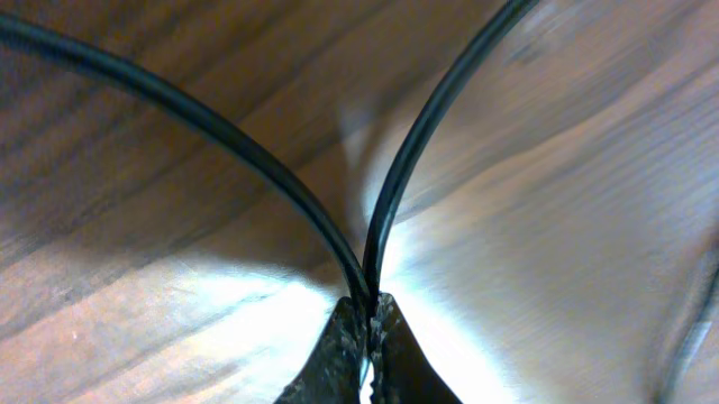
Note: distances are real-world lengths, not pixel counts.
dist pixel column 534, row 64 to pixel column 182, row 301 = 0.107m.
pixel column 391, row 58 depth (from camera) = 0.079m.
range delta pixel column 182, row 301 minus pixel column 236, row 19 = 0.026m.
depth excess of pixel column 639, row 368 over pixel column 534, row 64 = 0.088m.
